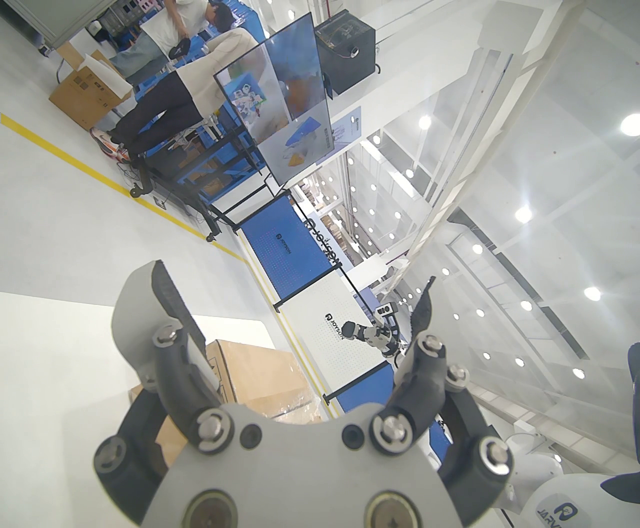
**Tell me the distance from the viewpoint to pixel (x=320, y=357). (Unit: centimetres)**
318.2

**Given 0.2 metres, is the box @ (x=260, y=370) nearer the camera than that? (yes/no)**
No

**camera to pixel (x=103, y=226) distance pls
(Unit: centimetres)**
134.4

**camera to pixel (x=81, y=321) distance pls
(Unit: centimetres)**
32.7

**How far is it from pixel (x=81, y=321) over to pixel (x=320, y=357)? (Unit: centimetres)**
310.8

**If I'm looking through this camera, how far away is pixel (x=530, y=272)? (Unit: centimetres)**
409.8

